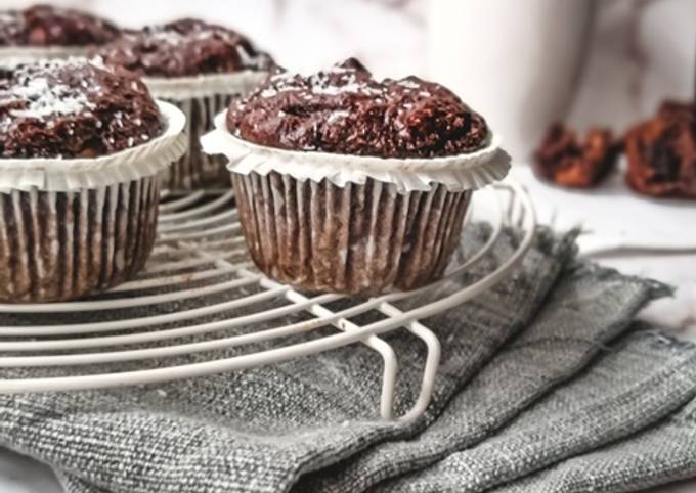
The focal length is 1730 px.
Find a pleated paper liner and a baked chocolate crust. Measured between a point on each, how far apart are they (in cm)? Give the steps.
Pleated paper liner: at (353, 212), depth: about 46.1 cm
Baked chocolate crust: at (358, 116), depth: about 45.1 cm
Offset in the image plane: about 2.5 cm
Depth offset = 46.1 - 45.1 = 1.0 cm
Straight-line distance = sqrt(offset in the image plane^2 + depth offset^2) = sqrt(2.5^2 + 1.0^2) = 2.7 cm
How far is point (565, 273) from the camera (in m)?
0.535
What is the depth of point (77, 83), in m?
0.466
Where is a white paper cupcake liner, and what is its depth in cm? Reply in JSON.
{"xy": [360, 167], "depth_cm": 44.6}
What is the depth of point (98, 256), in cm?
46.4
